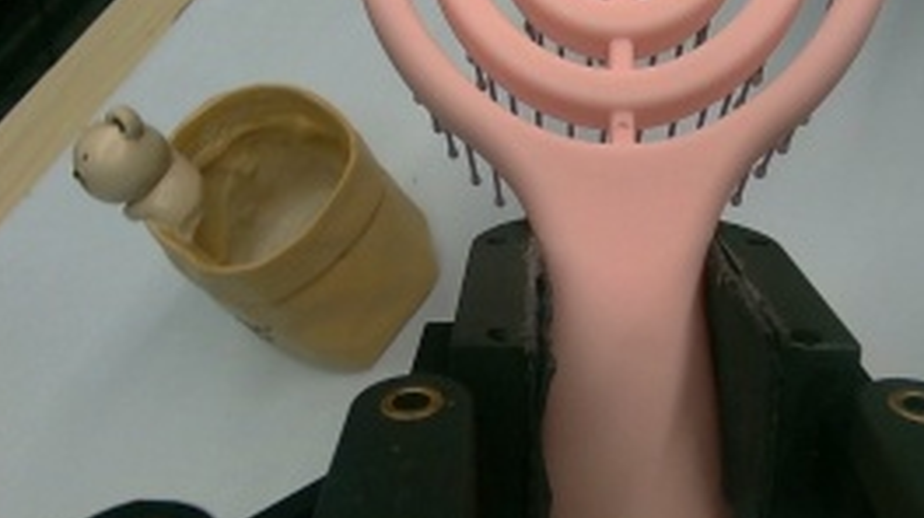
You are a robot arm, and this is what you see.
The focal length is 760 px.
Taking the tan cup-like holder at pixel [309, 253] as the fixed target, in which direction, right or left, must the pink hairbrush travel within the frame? left
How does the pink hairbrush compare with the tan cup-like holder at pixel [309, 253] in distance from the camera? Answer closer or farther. closer
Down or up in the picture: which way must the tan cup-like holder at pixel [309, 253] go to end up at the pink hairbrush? up
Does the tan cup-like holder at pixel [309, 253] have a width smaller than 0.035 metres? no
